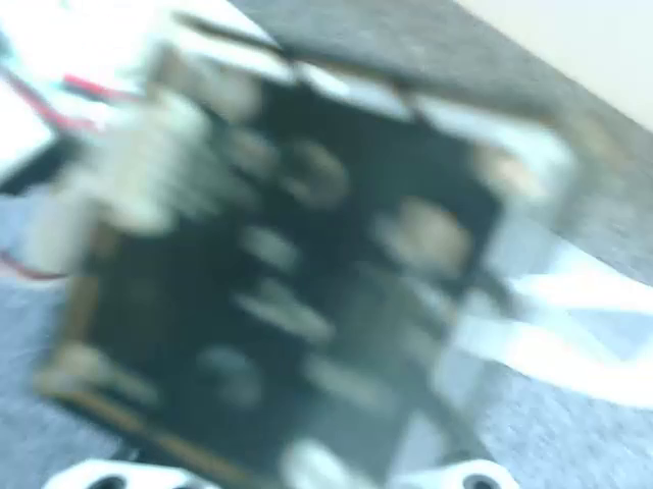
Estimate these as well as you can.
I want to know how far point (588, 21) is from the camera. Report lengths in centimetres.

42.8 centimetres.

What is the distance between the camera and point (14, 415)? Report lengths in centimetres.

21.0 centimetres.

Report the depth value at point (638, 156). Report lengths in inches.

17.2 inches.

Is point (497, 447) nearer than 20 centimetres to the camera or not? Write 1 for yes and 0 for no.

0

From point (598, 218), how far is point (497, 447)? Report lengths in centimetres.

22.0 centimetres.

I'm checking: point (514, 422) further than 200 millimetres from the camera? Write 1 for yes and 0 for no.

1

